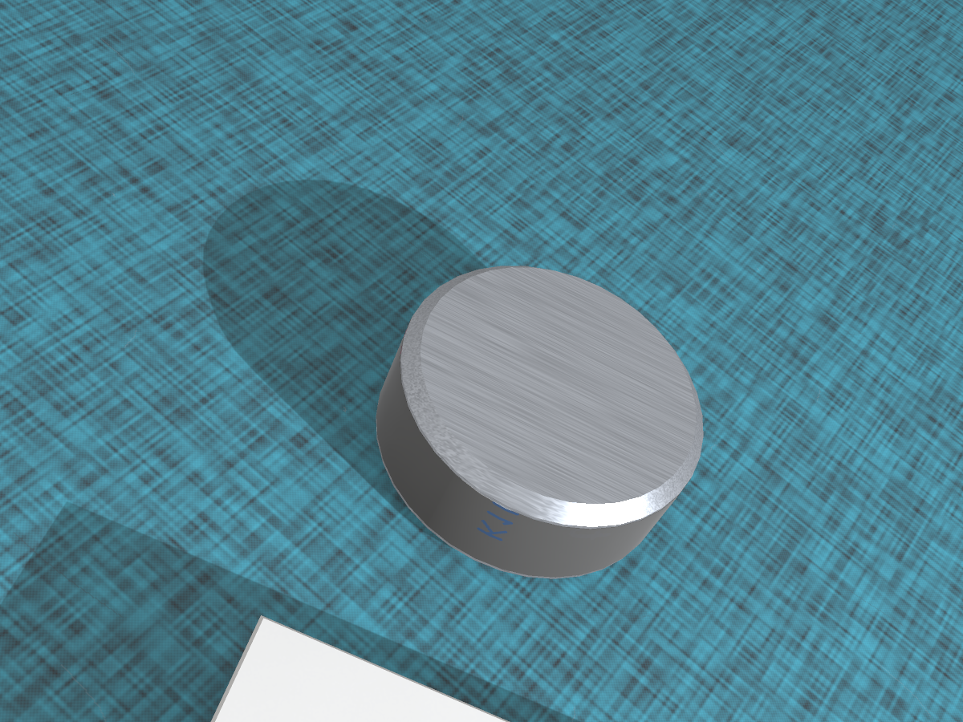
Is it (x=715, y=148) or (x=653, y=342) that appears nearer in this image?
(x=653, y=342)

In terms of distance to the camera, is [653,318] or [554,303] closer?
[554,303]

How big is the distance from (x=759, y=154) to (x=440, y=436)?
0.751 ft

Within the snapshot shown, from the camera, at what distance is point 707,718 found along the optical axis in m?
0.323

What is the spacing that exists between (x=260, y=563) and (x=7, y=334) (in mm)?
91

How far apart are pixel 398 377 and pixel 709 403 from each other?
11.5 centimetres

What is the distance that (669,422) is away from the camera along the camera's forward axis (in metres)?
0.333

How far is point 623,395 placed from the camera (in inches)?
13.17

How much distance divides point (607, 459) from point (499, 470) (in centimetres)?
3.0

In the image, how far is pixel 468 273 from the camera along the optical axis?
13.72 inches

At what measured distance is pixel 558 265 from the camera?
0.409 metres

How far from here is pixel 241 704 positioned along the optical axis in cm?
25.8

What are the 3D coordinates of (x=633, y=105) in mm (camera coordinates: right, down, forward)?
(57, -96, 476)

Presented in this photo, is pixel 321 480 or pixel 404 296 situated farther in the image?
pixel 404 296

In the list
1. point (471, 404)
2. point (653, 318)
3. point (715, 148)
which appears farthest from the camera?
point (715, 148)

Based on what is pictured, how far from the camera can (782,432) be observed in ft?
1.292

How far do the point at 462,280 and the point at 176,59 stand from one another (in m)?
0.141

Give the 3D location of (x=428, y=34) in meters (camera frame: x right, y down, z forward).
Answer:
(-0.020, -0.120, 0.463)

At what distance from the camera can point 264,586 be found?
12.10 inches

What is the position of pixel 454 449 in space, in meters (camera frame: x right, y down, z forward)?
(-0.007, 0.022, 0.308)

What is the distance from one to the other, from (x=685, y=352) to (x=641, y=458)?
88mm

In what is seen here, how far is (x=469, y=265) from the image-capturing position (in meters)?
0.397

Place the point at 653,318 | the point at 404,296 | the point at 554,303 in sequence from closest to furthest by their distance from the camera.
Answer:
the point at 554,303 → the point at 404,296 → the point at 653,318
